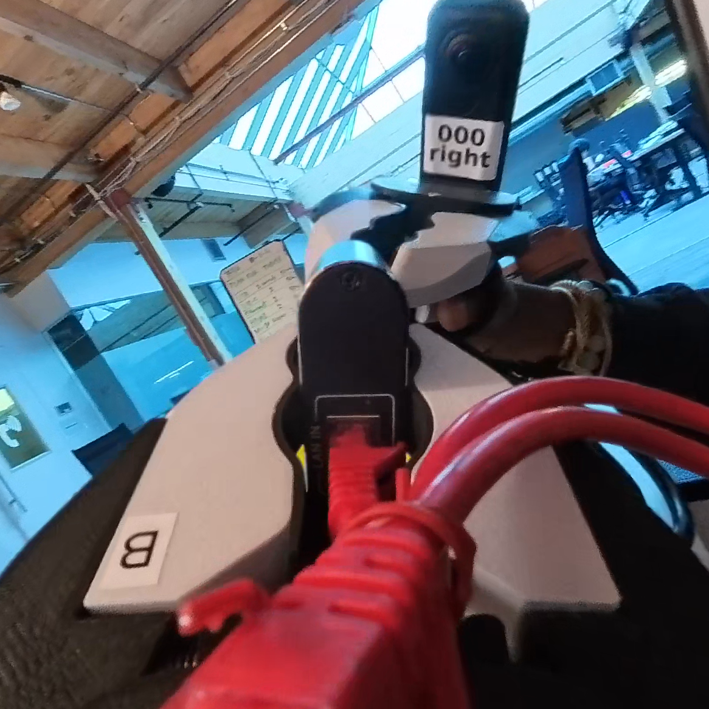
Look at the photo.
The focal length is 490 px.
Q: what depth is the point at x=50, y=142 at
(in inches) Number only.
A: 172.0
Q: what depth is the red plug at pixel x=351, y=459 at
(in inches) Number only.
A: 3.8
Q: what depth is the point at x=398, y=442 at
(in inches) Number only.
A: 4.0
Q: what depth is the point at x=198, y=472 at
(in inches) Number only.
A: 3.2
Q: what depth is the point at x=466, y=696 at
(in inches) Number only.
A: 1.9
